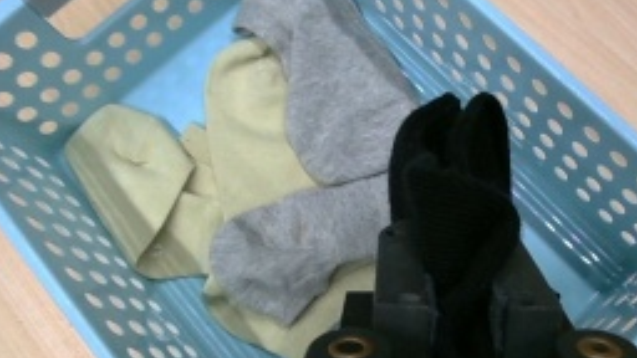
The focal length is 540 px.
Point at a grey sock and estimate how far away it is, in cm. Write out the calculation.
Location: (282, 247)
Edges: (229, 296), (376, 177)
Span in pixels = √((376 − 229)² + (296 − 177)²) = 189 px
True span ≈ 9.6 cm
Distance = focal length × true span ÷ span in pixels = 540 × 9.6 ÷ 189 = 27.4 cm
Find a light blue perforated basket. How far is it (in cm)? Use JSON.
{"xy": [630, 237], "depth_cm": 25.8}
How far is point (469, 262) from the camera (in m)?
0.093
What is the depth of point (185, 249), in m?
0.290
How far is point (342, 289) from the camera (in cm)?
27.6
